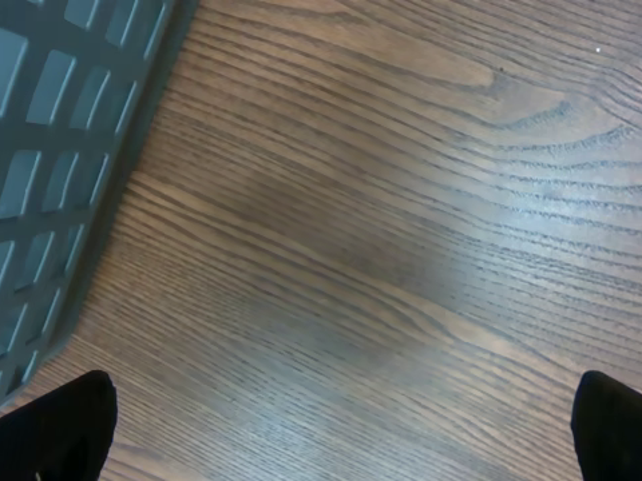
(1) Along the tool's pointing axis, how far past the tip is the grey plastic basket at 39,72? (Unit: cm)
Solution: 8.3 centimeters
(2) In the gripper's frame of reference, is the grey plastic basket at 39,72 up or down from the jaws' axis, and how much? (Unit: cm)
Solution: up by 6.0 centimeters
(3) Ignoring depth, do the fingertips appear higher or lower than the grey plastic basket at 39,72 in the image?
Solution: lower
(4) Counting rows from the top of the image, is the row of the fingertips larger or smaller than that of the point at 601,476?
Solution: smaller
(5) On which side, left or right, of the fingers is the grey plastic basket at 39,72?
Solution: left
